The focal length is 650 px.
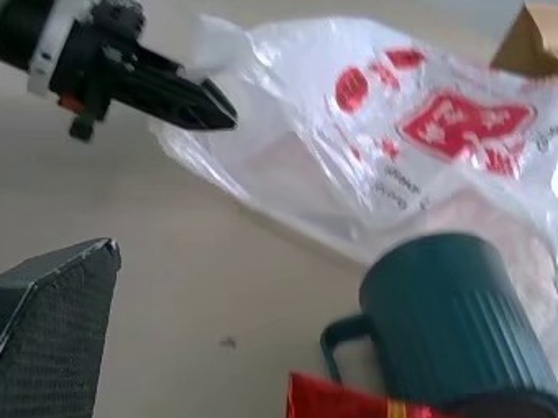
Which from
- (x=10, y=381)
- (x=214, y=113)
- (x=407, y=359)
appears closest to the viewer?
(x=10, y=381)

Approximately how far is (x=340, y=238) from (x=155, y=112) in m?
0.133

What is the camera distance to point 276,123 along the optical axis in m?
0.441

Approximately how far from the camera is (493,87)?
18.94 inches

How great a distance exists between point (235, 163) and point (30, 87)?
134 millimetres

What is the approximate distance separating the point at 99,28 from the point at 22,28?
0.042 meters

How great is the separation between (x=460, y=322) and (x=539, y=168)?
0.167m

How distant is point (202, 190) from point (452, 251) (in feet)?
0.539

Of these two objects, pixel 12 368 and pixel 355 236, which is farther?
pixel 355 236

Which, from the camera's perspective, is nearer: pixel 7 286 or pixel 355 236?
pixel 7 286

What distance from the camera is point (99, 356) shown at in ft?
0.306

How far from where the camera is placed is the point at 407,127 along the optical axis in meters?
0.448

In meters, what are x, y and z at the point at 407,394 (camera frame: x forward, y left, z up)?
(0.278, -0.055, -0.080)

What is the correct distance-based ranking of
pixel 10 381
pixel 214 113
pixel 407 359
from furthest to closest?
pixel 214 113
pixel 407 359
pixel 10 381

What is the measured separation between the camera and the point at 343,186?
424 millimetres

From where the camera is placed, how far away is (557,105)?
0.456 meters

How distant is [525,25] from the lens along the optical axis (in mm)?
556

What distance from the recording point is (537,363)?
0.279 meters

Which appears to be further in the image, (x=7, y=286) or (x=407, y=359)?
(x=407, y=359)

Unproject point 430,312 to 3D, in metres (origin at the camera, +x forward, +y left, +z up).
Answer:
(0.289, -0.068, -0.046)

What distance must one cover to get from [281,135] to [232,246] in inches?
4.07

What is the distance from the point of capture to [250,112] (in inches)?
17.45

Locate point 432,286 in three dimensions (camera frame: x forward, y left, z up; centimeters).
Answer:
(29.8, -7.1, -3.5)
